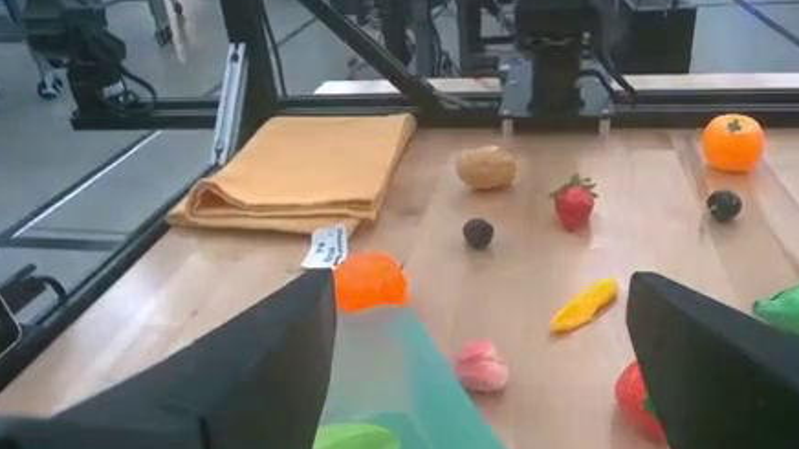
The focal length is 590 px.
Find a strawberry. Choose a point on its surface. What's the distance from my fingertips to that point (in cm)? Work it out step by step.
Where the fingertips would meet: at (487, 308), depth ≈ 10.9 cm
Strawberry: at (572, 197), depth ≈ 48.6 cm
Forward = object depth − fingertip depth = 48.6 − 10.9 = 37.7 cm
Right of the fingertips ≈ 10.6 cm
Down from the fingertips ≈ -2.7 cm
Total distance = √(forward² + right² + down²) = √(37.7² + 10.6² + (-2.7)²) = 39.3 cm
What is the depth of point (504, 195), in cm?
54.9
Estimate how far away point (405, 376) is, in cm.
32.1
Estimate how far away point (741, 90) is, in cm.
67.9
